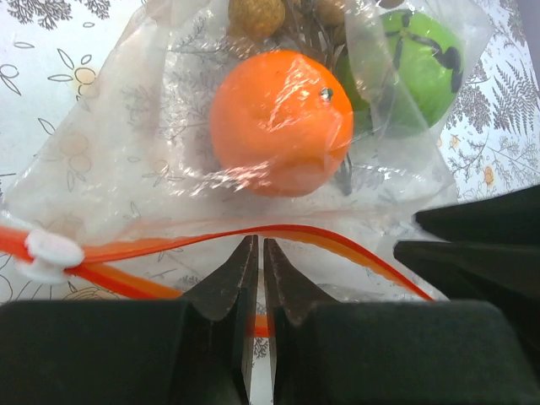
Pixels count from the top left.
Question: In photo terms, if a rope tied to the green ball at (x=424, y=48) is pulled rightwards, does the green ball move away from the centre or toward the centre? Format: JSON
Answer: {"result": "away from the centre"}

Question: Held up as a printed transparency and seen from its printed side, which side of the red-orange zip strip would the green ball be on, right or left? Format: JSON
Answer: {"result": "right"}

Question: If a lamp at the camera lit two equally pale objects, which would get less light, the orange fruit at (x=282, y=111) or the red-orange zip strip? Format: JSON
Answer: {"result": "the red-orange zip strip"}

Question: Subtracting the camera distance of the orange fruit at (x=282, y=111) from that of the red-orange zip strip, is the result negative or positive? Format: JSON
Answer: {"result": "positive"}

